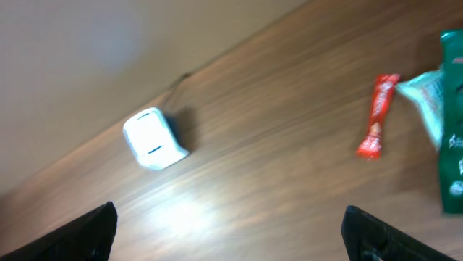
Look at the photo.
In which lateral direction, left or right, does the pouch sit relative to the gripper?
right

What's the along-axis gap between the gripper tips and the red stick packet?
roughly 0.309 m

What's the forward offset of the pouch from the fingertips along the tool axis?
roughly 0.250 m

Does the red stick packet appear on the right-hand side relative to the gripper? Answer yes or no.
yes

